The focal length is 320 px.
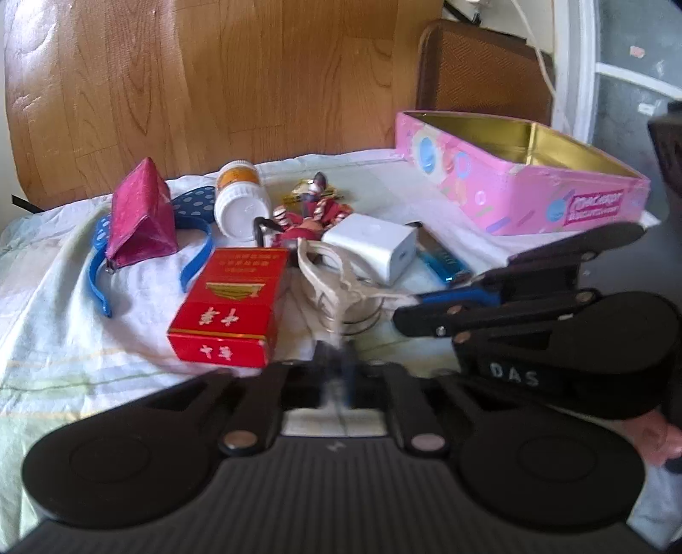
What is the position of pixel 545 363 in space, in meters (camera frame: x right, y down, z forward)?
(0.062, 0.026, 0.075)

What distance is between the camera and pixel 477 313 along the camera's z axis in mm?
122

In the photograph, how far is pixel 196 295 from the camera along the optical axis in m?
0.176

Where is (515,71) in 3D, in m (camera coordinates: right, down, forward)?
(0.352, -0.389, 0.443)

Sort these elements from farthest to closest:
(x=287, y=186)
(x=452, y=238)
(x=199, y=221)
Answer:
(x=287, y=186) > (x=199, y=221) > (x=452, y=238)

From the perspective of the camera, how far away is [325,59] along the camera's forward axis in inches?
15.55

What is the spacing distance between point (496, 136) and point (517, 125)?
55mm

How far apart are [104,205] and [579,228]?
23.20 inches

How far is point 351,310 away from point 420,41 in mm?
476

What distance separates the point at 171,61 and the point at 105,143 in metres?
0.162

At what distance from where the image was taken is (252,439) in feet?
0.198

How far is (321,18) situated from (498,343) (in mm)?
471

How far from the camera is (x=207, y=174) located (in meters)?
0.452

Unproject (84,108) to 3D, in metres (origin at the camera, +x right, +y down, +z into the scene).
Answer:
(-0.377, -0.252, 0.321)

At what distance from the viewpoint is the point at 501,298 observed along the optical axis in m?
0.146

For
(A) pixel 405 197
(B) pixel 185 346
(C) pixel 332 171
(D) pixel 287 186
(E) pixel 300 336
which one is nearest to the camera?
(B) pixel 185 346

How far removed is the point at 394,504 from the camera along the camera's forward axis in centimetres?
4.3

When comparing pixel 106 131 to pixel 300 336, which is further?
pixel 106 131

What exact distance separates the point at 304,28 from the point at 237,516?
50.2 cm

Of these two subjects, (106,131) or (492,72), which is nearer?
(106,131)

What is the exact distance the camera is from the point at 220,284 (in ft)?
0.604

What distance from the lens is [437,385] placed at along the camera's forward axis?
8.5 centimetres
